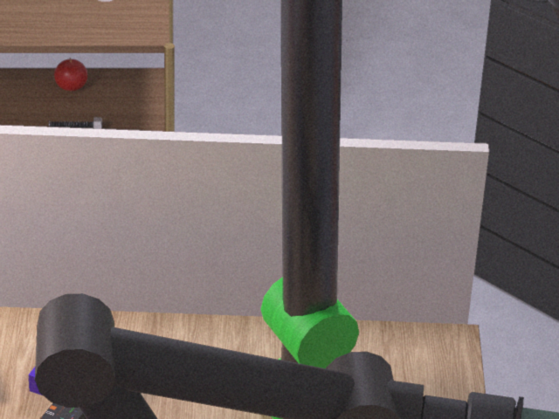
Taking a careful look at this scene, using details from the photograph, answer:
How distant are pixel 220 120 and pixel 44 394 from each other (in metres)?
2.556

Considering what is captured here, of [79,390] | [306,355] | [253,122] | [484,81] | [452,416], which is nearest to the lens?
[79,390]

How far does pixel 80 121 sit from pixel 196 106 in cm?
98.9

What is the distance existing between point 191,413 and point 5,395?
0.814ft

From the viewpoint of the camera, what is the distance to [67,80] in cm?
371.8

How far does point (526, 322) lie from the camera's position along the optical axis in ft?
13.080

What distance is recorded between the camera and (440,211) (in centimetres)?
273.7

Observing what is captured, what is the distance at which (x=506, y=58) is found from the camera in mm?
3754

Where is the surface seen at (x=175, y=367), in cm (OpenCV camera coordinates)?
(-11.6, 17.7, 208.5)

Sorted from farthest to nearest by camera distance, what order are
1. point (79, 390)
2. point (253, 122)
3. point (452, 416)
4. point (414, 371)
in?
point (253, 122), point (414, 371), point (452, 416), point (79, 390)

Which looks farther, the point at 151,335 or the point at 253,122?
the point at 253,122

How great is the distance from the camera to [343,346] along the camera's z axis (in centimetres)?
238.9

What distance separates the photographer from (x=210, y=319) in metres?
2.614

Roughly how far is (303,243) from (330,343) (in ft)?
0.531

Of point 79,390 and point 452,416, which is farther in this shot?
point 452,416

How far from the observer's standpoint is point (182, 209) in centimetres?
274.3

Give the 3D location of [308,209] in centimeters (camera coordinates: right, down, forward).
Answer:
(3.5, -0.1, 224.9)

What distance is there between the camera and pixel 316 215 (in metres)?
2.255

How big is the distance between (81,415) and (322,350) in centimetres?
32.1

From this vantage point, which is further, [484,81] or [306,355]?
[484,81]

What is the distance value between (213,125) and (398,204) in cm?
185.0

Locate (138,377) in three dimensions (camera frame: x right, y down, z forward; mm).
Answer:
(-156, 186, 2070)

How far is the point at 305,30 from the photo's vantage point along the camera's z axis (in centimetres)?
209.2
